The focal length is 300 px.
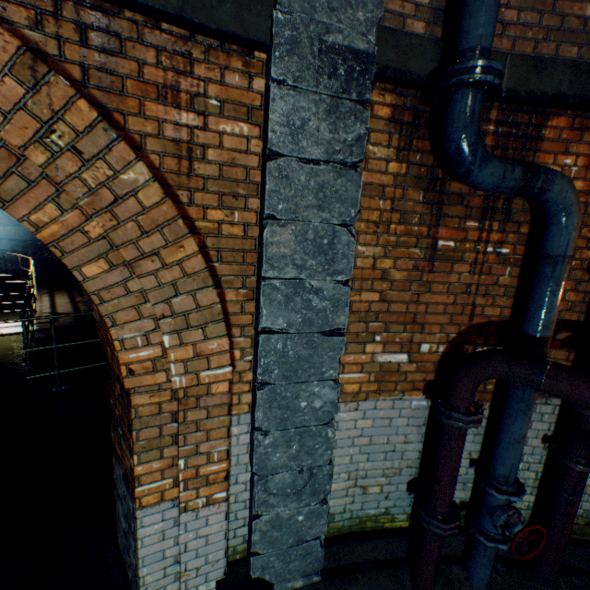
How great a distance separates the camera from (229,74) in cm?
181

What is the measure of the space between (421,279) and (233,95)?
195 cm

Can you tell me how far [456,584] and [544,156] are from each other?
3.94 metres

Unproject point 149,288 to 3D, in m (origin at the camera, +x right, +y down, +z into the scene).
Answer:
(-0.87, -0.04, 1.77)

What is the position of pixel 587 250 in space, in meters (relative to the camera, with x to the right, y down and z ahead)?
(2.50, -0.38, 2.52)

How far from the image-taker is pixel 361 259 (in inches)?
92.7

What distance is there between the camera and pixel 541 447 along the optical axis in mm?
2900

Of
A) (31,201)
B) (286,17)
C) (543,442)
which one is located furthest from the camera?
(543,442)

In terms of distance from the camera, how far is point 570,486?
2609mm

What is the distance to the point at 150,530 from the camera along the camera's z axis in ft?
7.51

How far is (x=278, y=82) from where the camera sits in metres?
1.76

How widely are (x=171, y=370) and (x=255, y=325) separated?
63cm

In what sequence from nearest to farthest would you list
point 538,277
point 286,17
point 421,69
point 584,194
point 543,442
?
1. point 286,17
2. point 421,69
3. point 538,277
4. point 584,194
5. point 543,442

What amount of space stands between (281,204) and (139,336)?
127 cm

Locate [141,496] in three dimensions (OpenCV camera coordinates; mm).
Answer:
(-1145, 1503, 2201)

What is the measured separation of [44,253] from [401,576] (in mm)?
17185

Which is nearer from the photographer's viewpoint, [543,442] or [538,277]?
[538,277]

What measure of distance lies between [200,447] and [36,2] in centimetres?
266

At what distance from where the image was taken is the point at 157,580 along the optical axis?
2406 mm

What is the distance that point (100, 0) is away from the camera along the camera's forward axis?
1499 millimetres

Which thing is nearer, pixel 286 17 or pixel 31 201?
pixel 31 201

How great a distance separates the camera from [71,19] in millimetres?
1475

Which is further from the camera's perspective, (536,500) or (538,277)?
(536,500)
